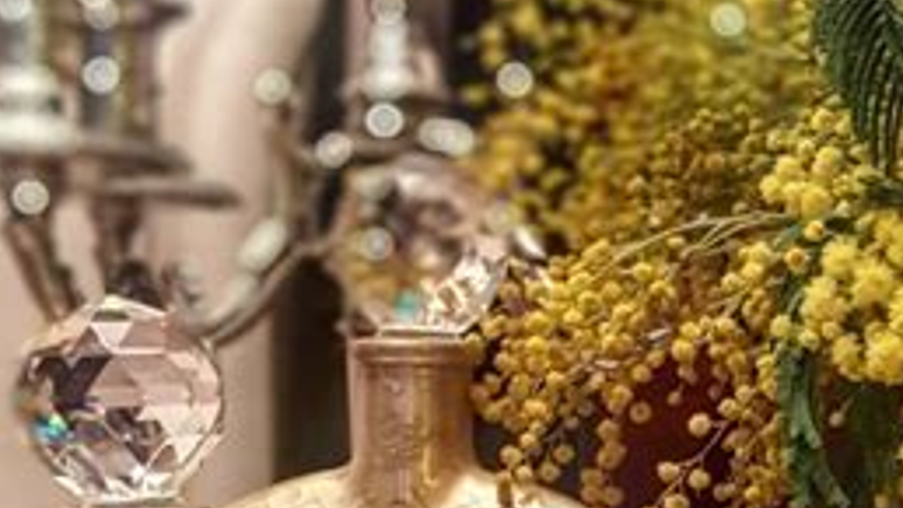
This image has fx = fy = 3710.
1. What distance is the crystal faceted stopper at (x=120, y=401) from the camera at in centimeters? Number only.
67.7
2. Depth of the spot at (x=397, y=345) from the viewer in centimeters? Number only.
76.2
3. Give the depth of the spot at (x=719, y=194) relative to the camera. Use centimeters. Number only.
72.2
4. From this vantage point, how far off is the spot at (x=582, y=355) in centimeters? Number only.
67.9
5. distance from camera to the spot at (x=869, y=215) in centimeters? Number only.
65.6
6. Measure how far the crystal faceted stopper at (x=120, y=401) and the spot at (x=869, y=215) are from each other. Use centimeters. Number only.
14.1
